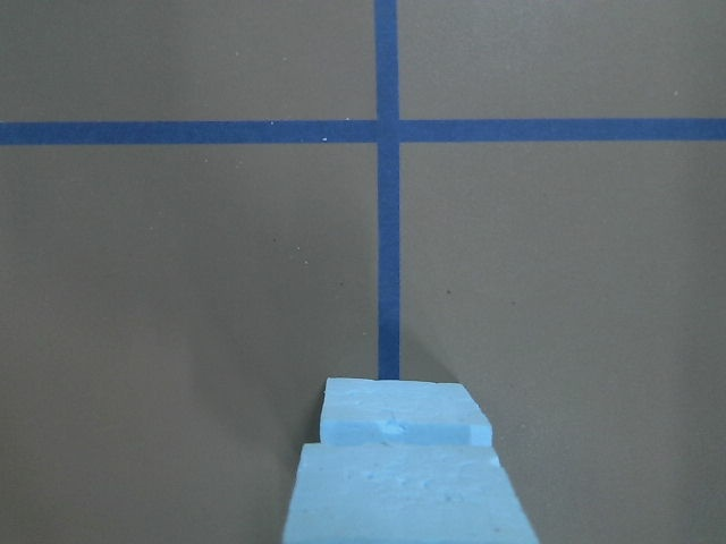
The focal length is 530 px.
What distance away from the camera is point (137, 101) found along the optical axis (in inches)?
9.18

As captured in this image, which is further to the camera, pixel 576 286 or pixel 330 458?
pixel 576 286

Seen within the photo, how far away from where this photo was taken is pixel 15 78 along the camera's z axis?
0.758 feet

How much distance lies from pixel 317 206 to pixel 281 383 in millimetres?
83

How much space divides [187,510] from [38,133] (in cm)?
18.5

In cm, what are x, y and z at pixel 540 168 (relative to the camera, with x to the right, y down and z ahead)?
(8.1, -4.8, 24.0)

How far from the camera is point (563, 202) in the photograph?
9.52 inches

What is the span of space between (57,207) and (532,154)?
0.707 ft

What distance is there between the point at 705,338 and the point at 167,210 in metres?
0.257

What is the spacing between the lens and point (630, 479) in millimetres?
252

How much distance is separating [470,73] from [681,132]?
10.1 cm

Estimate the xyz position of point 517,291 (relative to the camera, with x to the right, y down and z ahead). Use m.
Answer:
(0.072, 0.008, 0.244)

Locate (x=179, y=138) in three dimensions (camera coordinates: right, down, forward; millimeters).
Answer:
(-82, -60, 235)

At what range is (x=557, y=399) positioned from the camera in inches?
9.78

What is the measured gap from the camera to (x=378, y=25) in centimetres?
23.4

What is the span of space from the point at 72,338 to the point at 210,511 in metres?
0.103

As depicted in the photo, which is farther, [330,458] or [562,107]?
[562,107]

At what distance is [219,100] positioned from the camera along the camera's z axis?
234 millimetres

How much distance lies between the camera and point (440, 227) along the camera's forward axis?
24.1 centimetres

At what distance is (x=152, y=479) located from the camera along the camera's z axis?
0.245m

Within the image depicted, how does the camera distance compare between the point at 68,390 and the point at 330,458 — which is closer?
the point at 330,458
